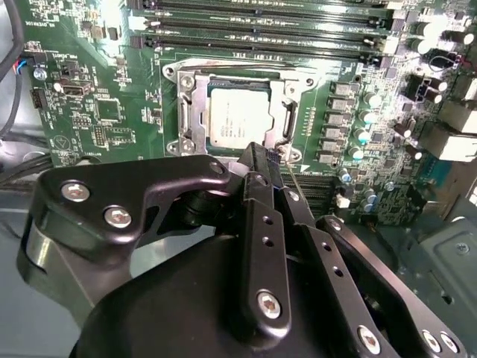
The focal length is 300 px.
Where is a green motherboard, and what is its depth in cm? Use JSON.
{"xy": [139, 80], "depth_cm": 19.9}
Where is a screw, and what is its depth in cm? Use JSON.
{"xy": [269, 305], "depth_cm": 6.4}
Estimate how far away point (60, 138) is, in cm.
22.1
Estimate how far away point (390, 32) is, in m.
0.171
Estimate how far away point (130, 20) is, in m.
0.165
